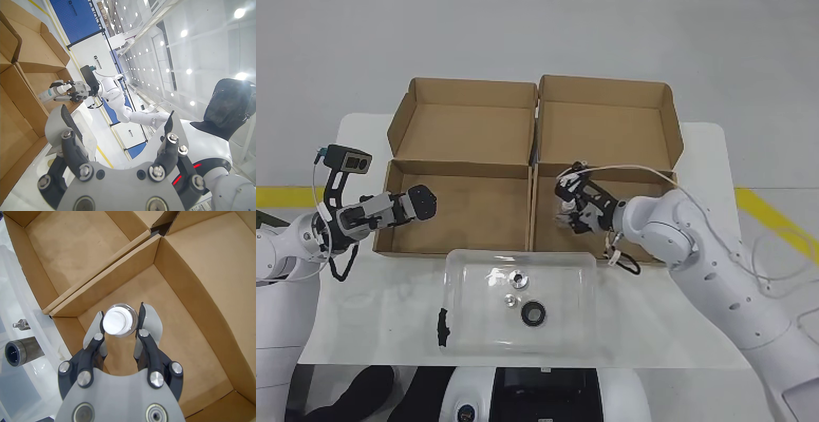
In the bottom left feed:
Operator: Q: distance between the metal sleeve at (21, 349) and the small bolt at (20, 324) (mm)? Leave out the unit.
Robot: 55
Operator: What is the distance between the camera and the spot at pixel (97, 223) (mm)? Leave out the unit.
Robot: 210
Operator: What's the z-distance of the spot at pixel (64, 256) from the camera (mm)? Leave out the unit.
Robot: 220
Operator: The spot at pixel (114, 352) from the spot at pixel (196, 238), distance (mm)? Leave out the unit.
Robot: 241
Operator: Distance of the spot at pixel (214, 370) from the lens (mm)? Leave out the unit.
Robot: 170
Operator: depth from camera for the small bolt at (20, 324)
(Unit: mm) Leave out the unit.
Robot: 185
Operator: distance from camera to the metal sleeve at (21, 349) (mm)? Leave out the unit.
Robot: 164
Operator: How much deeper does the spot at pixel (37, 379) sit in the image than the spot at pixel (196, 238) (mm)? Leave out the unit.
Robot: 108
